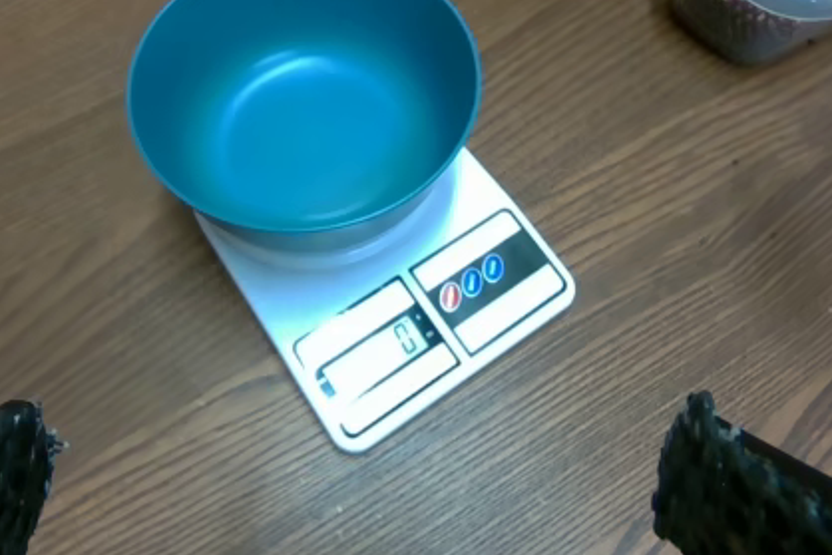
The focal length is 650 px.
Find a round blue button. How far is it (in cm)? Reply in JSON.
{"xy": [492, 267], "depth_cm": 34.9}
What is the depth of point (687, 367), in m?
0.34
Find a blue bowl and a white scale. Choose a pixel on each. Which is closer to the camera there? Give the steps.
Blue bowl: pixel (307, 76), depth ≈ 37.8 cm
White scale: pixel (391, 315), depth ≈ 33.7 cm
Depths: 33.7 < 37.8
Closer: white scale
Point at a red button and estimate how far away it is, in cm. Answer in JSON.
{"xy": [448, 297], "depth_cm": 34.2}
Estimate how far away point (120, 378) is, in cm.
34.4
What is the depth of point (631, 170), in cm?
39.8
